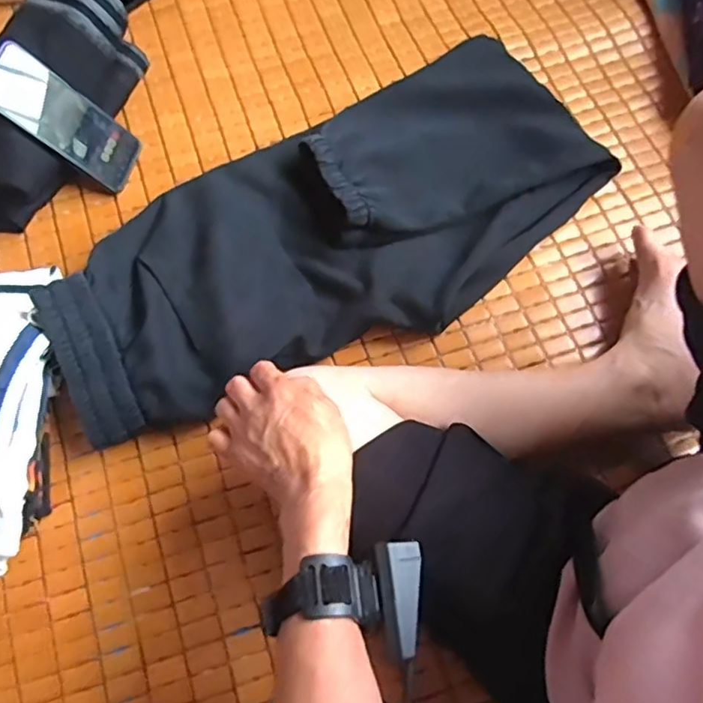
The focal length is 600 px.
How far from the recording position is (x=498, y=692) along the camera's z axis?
49.3cm

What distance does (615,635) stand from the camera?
0.302m

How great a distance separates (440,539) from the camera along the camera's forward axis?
46.9 cm

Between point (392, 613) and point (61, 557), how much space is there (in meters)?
0.344

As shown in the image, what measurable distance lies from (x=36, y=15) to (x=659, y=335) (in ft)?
2.310

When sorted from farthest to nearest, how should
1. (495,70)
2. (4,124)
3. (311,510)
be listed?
(495,70)
(4,124)
(311,510)

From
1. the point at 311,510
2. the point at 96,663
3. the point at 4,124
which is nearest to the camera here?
the point at 311,510

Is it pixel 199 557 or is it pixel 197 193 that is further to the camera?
pixel 197 193

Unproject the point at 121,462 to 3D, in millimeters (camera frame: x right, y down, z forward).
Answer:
(-223, 107, 580)

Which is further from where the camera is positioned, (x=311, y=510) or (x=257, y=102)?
(x=257, y=102)

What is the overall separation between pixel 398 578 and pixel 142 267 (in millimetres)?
406

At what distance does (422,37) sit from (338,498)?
668 mm

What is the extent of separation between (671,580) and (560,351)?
356 mm

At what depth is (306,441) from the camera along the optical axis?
1.349 ft

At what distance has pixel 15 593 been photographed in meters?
0.538

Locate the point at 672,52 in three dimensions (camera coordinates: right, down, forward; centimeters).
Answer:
(41.3, -38.5, 77.3)

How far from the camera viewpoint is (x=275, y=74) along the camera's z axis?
780 millimetres

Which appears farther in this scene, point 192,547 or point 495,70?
point 495,70

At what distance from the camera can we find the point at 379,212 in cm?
64.3

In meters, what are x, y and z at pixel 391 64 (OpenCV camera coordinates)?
(0.052, -0.375, 0.782)

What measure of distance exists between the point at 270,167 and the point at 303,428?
0.368m

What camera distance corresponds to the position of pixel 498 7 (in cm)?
82.5

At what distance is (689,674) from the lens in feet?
0.761
